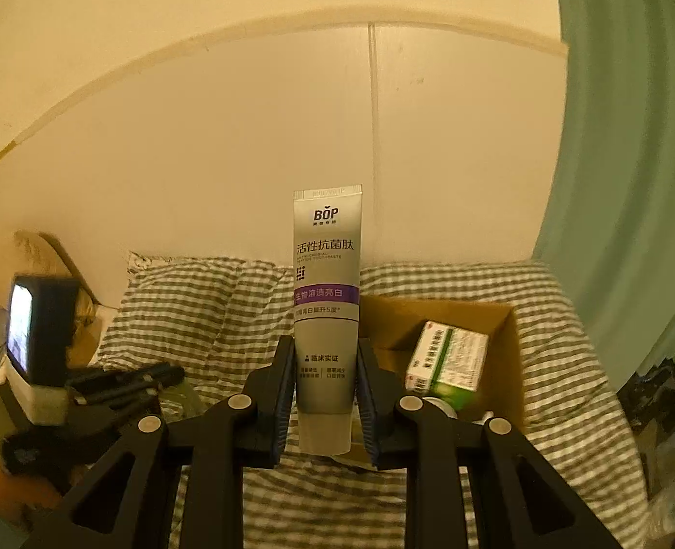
Is there a grey toothpaste tube in view? Reply YES or NO.
YES.

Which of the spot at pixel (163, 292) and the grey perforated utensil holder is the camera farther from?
Not in view.

